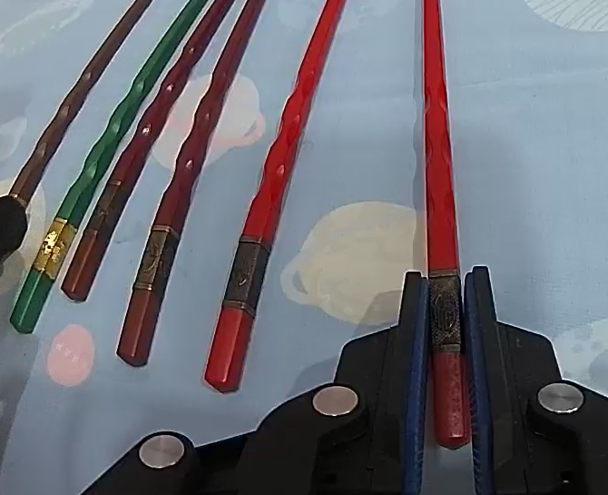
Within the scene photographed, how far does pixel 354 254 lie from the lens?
0.142 m

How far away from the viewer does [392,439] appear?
73 mm

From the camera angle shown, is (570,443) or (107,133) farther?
(107,133)

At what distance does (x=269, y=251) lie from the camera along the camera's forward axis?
0.150 m

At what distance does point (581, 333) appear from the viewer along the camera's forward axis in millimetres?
112

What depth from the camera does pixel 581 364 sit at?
0.109 metres

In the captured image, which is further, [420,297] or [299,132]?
[299,132]

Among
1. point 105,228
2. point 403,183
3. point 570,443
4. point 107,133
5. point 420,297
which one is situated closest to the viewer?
point 570,443

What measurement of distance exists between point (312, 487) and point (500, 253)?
0.084m

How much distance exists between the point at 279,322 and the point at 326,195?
0.037 meters

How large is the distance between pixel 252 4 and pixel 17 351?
152 mm

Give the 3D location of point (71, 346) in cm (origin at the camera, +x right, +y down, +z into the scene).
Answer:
(-7.1, 3.1, 15.9)

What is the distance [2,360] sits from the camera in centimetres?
16.7

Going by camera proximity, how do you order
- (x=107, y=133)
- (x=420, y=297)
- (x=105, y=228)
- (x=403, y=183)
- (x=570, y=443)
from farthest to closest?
(x=107, y=133), (x=105, y=228), (x=403, y=183), (x=420, y=297), (x=570, y=443)

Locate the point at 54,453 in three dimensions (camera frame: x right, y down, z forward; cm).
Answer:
(-7.5, 6.1, 14.4)

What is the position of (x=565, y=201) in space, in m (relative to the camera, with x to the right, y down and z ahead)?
(0.064, -0.010, 0.127)

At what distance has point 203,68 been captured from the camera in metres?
0.197

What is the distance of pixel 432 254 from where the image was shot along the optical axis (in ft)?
0.434

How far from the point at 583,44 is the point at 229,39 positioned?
0.407 feet

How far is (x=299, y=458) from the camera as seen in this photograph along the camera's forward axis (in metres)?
0.068

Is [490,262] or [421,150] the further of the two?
[421,150]

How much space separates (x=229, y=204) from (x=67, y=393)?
0.075m

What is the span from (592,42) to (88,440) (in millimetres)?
188
